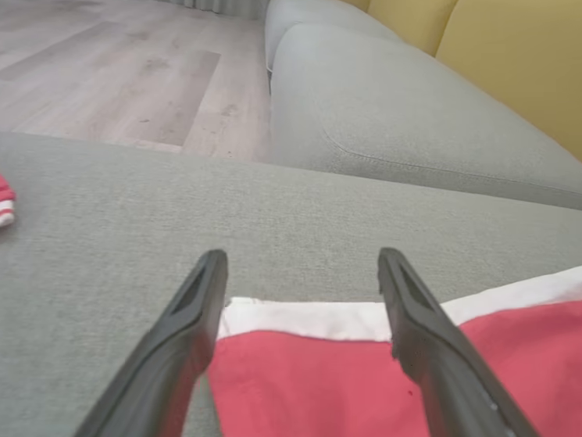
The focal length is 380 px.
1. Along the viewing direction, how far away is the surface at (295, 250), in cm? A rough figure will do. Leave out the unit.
27
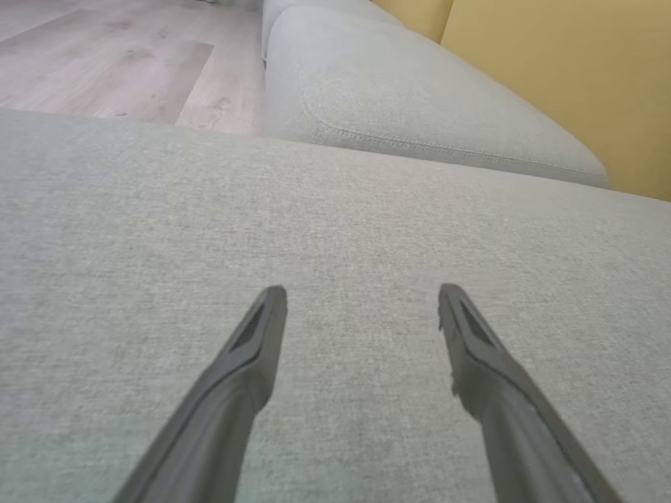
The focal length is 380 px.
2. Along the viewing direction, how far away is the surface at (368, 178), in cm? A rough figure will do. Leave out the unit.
29
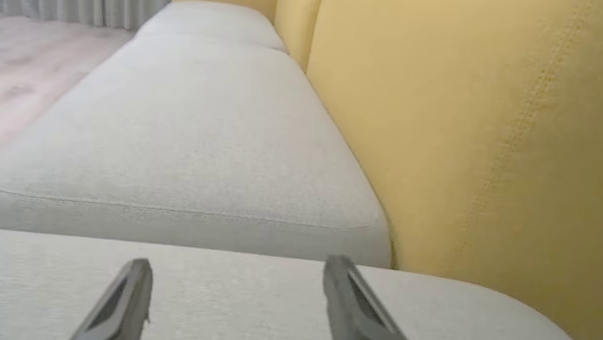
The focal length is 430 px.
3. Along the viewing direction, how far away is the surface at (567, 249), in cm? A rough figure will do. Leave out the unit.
52
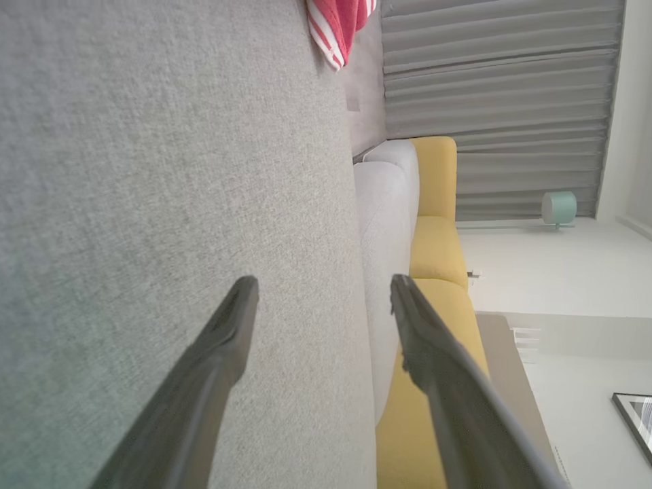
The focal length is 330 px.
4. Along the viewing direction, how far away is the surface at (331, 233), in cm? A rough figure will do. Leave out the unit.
28
